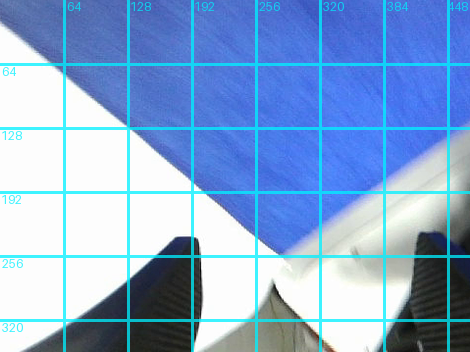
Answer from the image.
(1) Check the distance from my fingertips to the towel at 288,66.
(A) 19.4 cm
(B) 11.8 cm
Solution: B
